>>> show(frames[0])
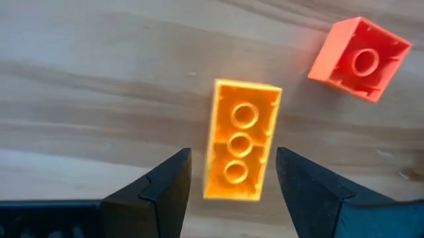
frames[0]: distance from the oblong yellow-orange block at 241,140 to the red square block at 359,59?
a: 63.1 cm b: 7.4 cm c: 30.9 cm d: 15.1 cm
b
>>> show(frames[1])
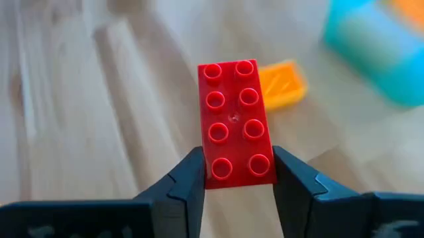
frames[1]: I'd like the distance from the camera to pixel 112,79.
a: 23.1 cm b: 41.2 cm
a
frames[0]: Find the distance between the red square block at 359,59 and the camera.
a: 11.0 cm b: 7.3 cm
a
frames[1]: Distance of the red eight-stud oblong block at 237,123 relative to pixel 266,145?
1.6 cm
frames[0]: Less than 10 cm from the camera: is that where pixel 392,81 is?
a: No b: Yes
a
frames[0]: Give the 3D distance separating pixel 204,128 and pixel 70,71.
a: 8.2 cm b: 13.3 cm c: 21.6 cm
a
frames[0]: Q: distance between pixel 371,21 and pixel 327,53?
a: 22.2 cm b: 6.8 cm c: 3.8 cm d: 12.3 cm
c
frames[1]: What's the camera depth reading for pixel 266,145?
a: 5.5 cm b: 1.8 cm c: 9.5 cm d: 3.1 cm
c
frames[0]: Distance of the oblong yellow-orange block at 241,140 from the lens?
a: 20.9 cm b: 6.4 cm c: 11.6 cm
c
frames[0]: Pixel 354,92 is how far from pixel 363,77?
1.4 cm
